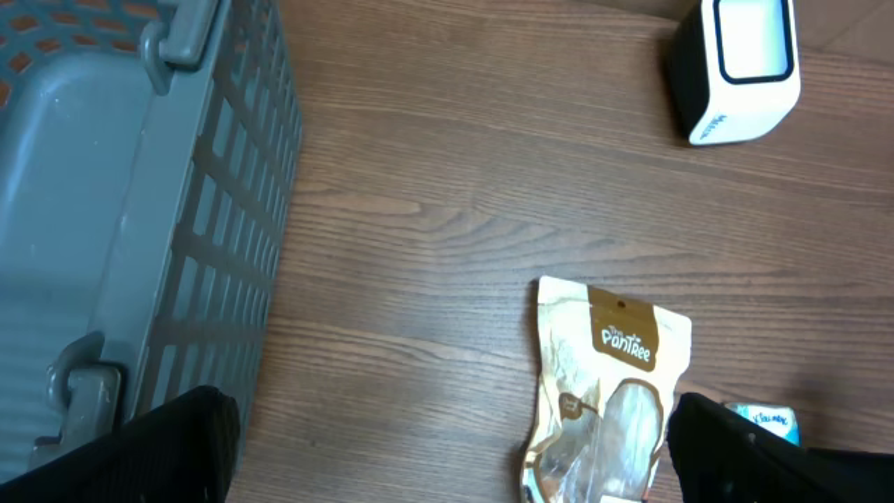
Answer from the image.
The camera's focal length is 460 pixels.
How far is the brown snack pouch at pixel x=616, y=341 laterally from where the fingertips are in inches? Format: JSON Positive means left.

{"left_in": -5.4}

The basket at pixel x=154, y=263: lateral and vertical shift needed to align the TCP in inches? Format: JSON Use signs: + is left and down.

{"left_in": 3.8, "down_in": -0.2}

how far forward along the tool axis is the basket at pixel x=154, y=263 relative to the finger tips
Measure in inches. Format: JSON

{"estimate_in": 2.4}

